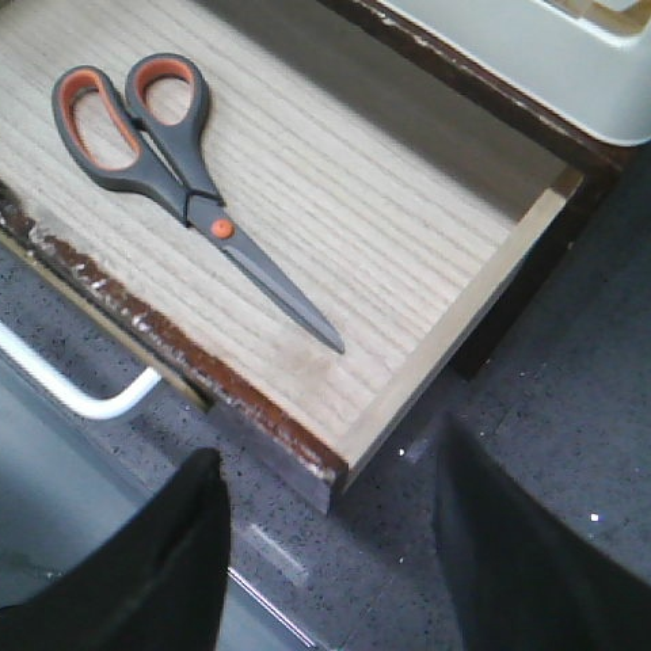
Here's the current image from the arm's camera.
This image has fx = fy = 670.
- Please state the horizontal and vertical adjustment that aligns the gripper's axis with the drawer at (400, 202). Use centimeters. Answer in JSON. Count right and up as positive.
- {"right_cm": 3.3, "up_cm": 0.5}
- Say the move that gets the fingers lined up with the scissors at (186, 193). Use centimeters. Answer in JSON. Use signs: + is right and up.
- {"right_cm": -6.9, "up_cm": 1.2}
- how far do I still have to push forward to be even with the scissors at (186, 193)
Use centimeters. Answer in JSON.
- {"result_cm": 21.4}
